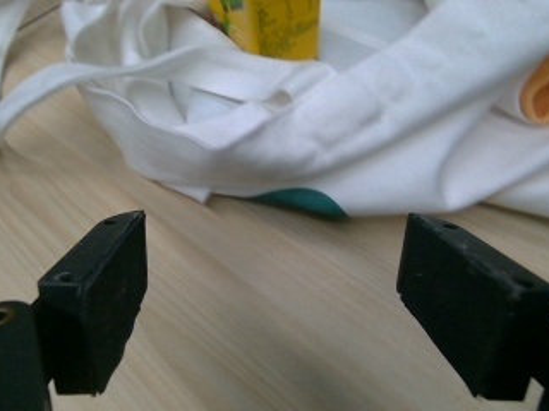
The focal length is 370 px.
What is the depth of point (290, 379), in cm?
14.0
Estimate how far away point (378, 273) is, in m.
0.159
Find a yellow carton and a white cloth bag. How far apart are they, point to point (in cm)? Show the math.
Yellow carton: at (270, 26), depth: about 18.9 cm
White cloth bag: at (380, 131), depth: about 14.9 cm
Gap in the image plane: about 7.3 cm
Depth gap = 18.9 - 14.9 = 4.0 cm
Total distance = sqrt(gap in the image plane^2 + depth gap^2) = sqrt(7.3^2 + 4.0^2) = 8.3 cm
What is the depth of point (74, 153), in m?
0.212
